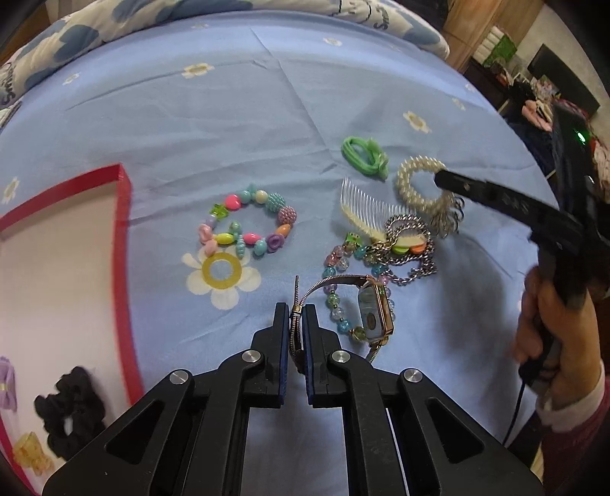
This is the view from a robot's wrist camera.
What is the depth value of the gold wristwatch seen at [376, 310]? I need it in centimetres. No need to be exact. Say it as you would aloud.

twelve centimetres

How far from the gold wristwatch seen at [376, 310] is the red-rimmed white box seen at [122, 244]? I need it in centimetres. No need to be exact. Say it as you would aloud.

seventeen centimetres

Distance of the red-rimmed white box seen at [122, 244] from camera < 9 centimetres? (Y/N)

N

